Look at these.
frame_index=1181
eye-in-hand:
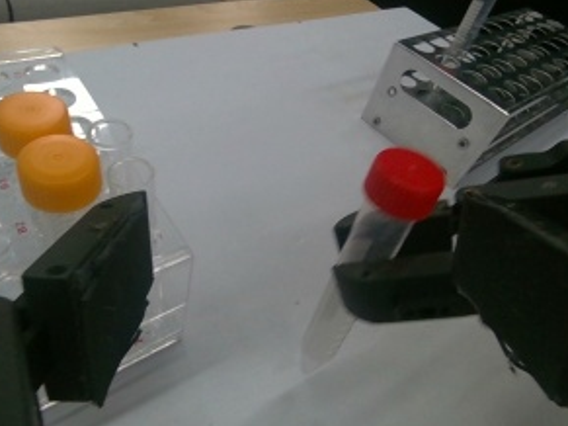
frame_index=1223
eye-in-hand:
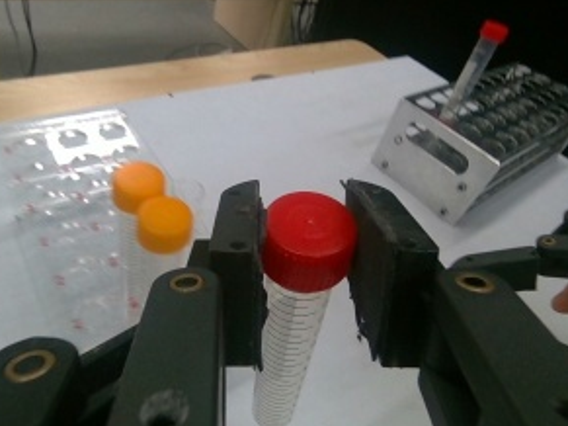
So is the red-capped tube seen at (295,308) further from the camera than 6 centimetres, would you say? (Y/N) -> Y.
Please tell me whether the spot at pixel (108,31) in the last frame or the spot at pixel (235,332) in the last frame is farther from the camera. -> The spot at pixel (108,31) in the last frame.
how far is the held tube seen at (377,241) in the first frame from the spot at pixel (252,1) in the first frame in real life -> 50.4 centimetres.
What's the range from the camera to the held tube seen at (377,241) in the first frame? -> 13.5 centimetres.
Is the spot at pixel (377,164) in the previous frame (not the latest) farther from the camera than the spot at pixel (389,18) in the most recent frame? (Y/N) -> N.
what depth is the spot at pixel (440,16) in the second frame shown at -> 119.5 centimetres.
